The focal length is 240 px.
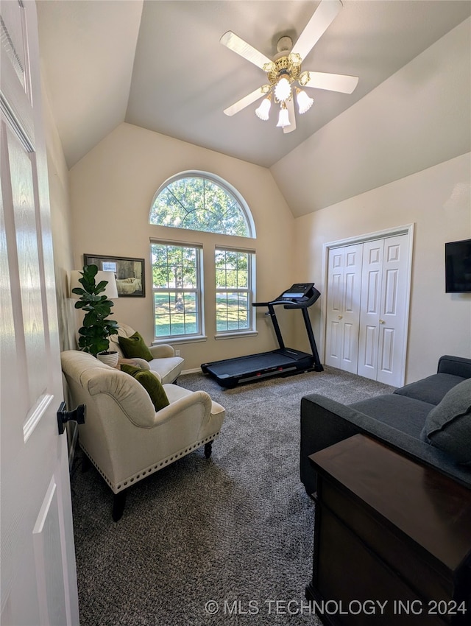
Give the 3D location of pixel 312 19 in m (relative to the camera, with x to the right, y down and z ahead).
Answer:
(0.52, -1.97, 1.61)

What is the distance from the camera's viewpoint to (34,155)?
65 centimetres

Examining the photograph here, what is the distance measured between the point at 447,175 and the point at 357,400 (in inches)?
113

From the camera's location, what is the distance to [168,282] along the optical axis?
378cm

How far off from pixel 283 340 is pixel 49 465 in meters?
4.50

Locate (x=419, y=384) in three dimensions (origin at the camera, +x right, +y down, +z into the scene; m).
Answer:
(1.64, 0.64, 2.13)

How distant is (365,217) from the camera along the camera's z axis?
11.9 ft

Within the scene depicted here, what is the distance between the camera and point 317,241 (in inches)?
173

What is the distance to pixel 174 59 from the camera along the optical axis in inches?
91.5

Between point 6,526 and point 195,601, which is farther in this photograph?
point 195,601

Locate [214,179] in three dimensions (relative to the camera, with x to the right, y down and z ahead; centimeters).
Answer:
(-35, -226, 404)

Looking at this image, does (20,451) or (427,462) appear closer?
(20,451)

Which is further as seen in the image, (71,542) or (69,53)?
(69,53)

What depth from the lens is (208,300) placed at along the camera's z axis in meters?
4.07

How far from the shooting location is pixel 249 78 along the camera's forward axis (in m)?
2.58

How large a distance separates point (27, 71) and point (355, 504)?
1604 millimetres

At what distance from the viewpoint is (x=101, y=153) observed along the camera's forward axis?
311 cm

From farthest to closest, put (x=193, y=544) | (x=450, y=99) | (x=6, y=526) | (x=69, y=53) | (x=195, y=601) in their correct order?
(x=450, y=99) > (x=69, y=53) > (x=193, y=544) > (x=195, y=601) > (x=6, y=526)

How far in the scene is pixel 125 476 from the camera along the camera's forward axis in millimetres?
1381

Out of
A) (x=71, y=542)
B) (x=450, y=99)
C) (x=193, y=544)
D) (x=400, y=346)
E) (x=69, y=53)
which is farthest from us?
(x=400, y=346)

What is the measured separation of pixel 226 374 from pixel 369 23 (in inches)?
150

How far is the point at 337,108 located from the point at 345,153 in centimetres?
57

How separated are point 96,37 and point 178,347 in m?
3.27
